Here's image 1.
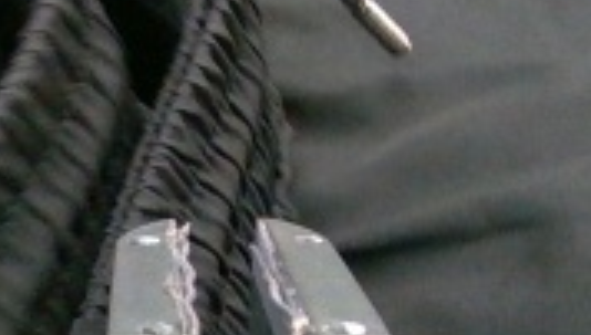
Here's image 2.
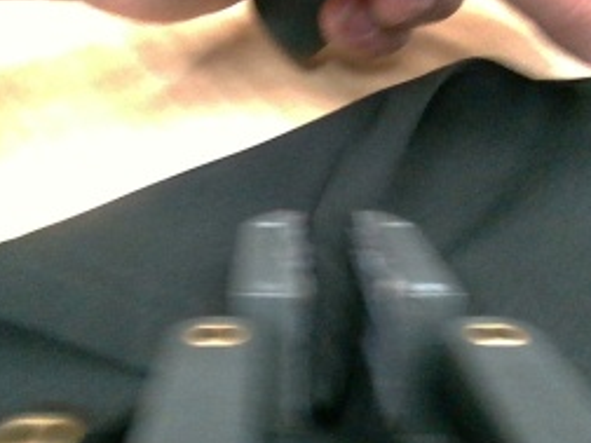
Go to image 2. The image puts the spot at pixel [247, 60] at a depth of 0.160 metres.
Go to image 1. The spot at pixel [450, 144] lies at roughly 0.224 metres from the camera.
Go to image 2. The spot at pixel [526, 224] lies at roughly 0.133 metres from the camera.
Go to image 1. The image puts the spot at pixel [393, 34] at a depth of 0.250 metres.
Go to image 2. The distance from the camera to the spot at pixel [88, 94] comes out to 0.154 metres.
